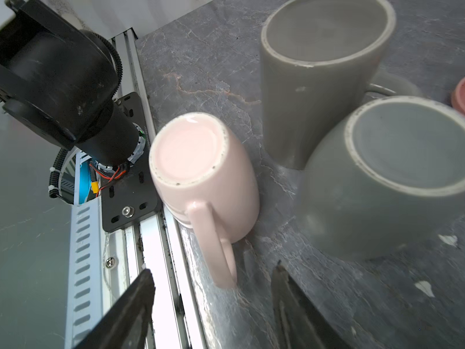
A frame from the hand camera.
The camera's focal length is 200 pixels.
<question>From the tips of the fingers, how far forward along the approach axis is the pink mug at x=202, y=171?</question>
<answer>1.5 inches</answer>
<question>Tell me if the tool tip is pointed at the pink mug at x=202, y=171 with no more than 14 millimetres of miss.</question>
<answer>no</answer>
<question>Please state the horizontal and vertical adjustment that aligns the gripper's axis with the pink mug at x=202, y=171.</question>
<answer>left: 0.1 inches, up: 1.4 inches</answer>
